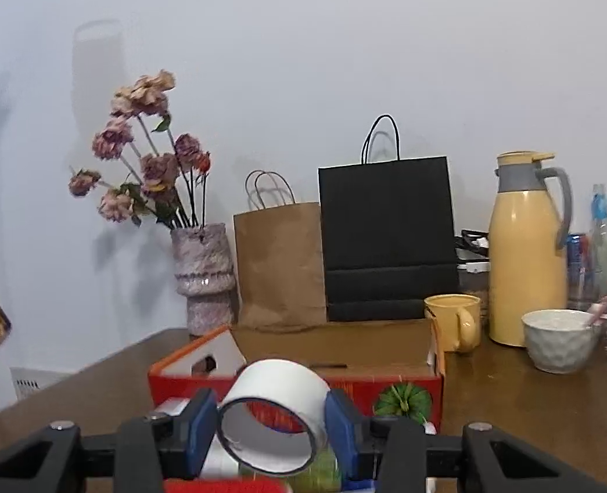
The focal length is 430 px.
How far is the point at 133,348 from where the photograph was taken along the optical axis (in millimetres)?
847

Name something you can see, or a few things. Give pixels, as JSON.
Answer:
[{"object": "white tape roll", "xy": [273, 417]}]

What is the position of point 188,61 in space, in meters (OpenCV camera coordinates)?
(-0.278, -0.472, 0.991)

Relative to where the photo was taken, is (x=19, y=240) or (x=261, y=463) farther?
(x=19, y=240)

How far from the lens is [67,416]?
505 mm

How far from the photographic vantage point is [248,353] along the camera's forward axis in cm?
67.9

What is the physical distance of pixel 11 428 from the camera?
18.05 inches

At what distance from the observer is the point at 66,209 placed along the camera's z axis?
112.7cm

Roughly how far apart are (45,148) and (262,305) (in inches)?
33.63

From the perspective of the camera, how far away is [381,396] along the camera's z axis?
0.395 metres

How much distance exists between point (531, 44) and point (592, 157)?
0.276m

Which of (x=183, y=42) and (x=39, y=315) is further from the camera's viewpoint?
(x=39, y=315)

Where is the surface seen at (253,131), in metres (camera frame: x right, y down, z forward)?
(-0.111, -0.265, 0.963)

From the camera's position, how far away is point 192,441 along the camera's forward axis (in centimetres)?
9.1

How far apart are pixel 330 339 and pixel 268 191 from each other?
0.430 meters

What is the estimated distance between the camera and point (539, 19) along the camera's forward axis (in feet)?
2.529

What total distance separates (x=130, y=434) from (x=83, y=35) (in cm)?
135.7

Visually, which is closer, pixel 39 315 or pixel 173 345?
pixel 173 345
